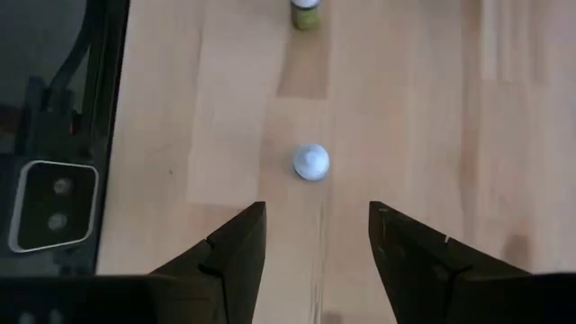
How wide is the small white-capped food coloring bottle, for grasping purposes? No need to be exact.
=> 2 centimetres
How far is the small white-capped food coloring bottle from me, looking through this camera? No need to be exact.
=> 15 centimetres
